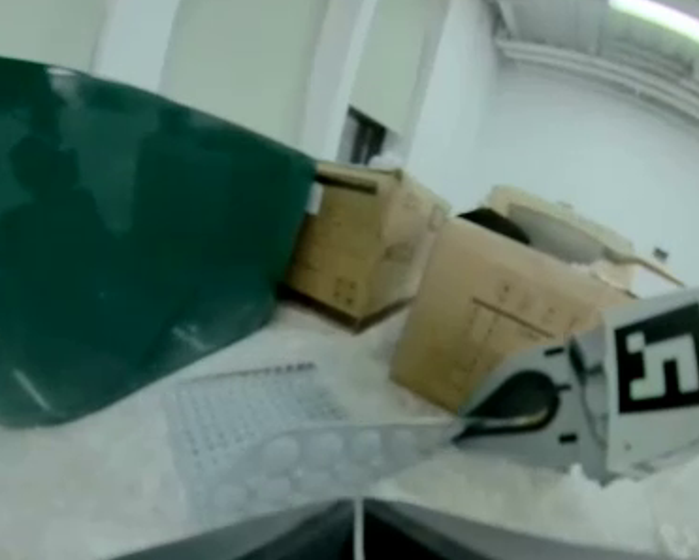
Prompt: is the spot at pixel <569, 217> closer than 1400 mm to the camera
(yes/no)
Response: Yes.

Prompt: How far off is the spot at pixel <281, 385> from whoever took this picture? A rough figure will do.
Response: The scene depth at the spot at pixel <281, 385> is 620 mm.

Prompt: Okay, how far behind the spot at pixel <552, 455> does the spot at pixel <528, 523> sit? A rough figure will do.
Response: The depth of the spot at pixel <528, 523> exceeds that of the spot at pixel <552, 455> by 226 mm.

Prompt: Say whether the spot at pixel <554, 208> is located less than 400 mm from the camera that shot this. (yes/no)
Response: No.

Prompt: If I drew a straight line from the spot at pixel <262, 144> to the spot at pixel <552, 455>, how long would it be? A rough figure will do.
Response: Going straight from the spot at pixel <262, 144> to the spot at pixel <552, 455> covers 642 mm.

